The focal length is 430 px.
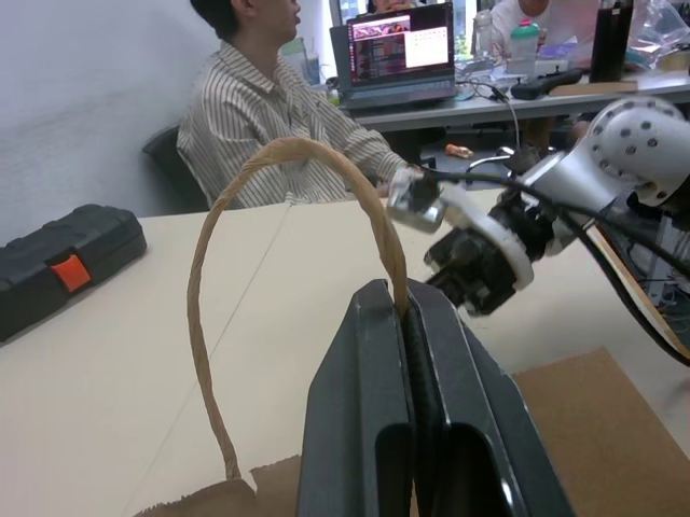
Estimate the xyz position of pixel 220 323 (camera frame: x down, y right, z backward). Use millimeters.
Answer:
(72, -142, -489)

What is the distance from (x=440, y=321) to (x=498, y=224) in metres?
0.239

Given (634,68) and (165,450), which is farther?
(634,68)

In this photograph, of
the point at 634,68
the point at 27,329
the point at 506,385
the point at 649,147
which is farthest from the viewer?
the point at 634,68

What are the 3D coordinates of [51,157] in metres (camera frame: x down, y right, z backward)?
(-0.195, -0.550, -0.794)

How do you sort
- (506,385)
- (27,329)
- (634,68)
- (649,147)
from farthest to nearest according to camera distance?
1. (634,68)
2. (27,329)
3. (649,147)
4. (506,385)

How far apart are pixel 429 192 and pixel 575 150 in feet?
0.358

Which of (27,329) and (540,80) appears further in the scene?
(540,80)

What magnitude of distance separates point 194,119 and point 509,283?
0.937m

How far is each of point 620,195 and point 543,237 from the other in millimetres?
56

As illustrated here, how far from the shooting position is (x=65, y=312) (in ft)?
1.869

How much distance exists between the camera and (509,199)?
1.019 feet

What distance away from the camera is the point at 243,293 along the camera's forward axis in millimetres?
534

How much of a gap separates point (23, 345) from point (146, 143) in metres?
0.673

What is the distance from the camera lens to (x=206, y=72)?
3.260ft

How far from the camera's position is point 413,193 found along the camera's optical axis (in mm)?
287

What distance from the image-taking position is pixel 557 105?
1.173 meters

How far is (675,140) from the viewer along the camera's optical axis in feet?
0.885

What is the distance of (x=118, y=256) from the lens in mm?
636

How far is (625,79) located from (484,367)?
1440 millimetres

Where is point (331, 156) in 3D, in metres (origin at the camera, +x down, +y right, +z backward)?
(-0.019, -0.002, -0.078)

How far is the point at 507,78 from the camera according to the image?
1394mm

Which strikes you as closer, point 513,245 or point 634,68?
point 513,245
